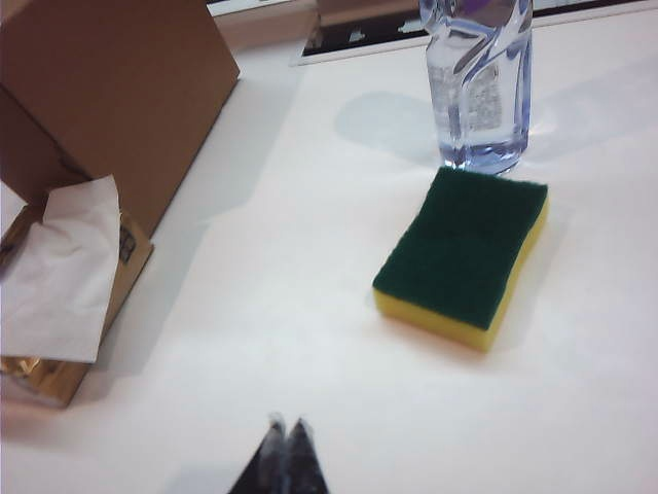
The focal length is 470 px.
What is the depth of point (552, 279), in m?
0.272
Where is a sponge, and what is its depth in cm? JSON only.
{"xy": [446, 280], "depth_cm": 26.1}
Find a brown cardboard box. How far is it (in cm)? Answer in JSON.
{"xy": [115, 86], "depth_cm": 35.7}
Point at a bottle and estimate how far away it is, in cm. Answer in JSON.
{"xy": [480, 45], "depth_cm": 25.8}
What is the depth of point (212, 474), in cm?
25.8
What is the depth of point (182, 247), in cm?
38.0
